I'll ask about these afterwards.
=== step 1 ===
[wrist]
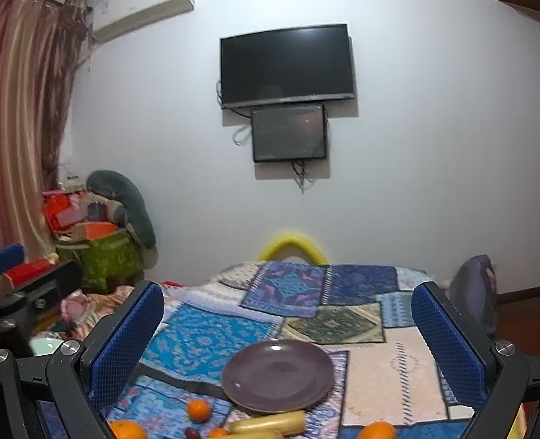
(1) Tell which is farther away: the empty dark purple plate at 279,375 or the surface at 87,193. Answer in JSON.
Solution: {"result": "surface at 87,193"}
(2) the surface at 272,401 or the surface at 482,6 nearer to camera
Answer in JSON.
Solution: {"result": "surface at 272,401"}
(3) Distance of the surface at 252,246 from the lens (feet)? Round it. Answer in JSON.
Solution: {"result_ft": 6}
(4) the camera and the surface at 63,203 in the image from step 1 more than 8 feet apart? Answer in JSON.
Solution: {"result": false}
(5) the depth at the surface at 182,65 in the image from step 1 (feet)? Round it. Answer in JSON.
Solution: {"result_ft": 5}
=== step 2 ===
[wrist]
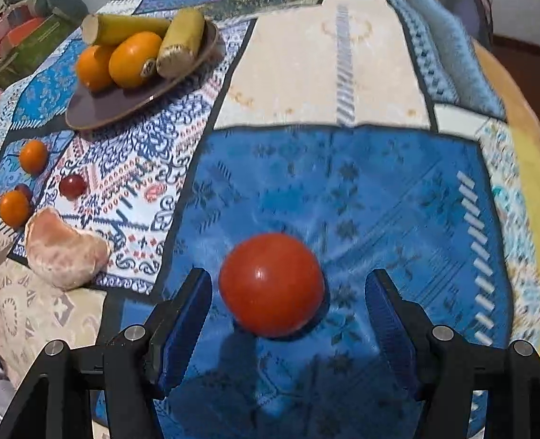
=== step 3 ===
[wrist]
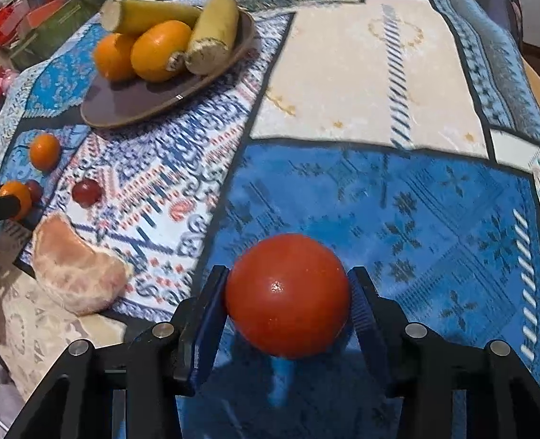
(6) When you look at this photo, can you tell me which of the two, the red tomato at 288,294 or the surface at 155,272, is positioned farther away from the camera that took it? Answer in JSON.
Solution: {"result": "surface at 155,272"}
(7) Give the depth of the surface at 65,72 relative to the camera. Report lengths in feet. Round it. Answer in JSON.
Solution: {"result_ft": 1}
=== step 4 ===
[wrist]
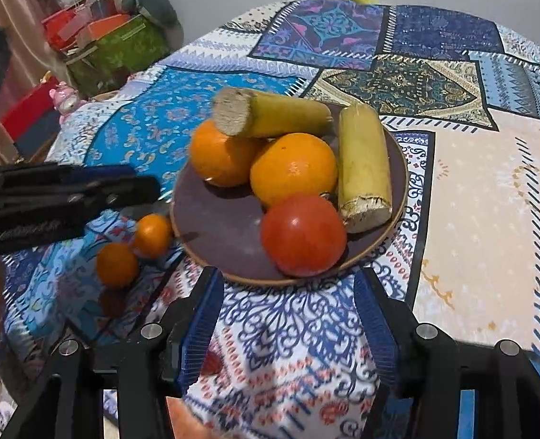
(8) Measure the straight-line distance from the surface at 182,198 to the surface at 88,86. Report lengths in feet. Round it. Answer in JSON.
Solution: {"result_ft": 5}
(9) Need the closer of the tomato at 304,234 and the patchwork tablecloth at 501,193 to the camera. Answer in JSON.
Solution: {"result": "tomato"}
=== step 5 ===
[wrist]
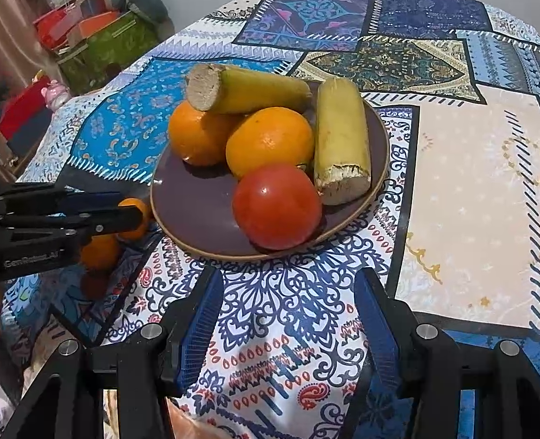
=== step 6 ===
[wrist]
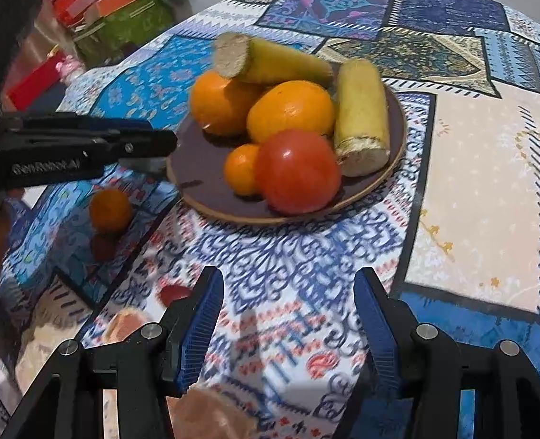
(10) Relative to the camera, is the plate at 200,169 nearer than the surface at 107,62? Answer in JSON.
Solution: {"result": true}
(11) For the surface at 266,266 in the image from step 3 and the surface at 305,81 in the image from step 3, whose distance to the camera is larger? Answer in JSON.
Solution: {"result": "surface at 305,81 in the image from step 3"}
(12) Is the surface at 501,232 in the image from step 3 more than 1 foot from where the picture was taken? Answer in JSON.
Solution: {"result": false}
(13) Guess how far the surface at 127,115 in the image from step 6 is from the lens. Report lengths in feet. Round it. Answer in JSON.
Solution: {"result_ft": 1}
